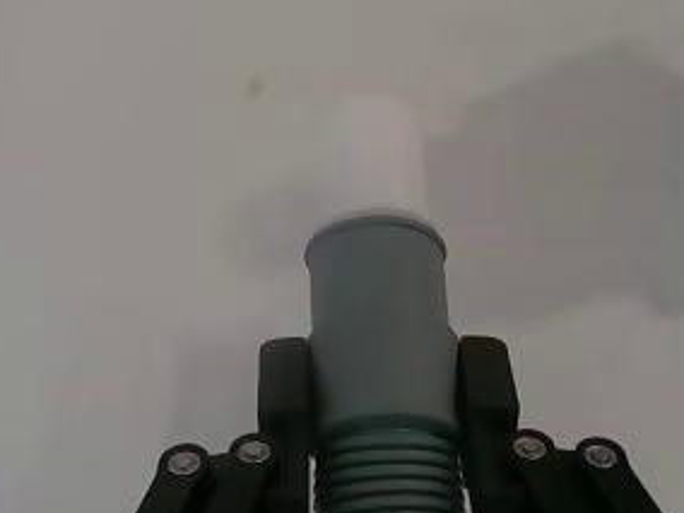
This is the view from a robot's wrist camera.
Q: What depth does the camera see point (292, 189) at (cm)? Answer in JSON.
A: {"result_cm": 21.7}
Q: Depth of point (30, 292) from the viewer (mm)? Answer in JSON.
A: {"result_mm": 194}
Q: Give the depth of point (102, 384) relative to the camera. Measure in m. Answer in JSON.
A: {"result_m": 0.181}
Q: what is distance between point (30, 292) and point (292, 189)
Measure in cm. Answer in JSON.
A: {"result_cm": 6.2}
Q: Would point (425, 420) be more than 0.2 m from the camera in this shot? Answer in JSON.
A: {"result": false}
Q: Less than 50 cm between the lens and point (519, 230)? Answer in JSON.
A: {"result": true}
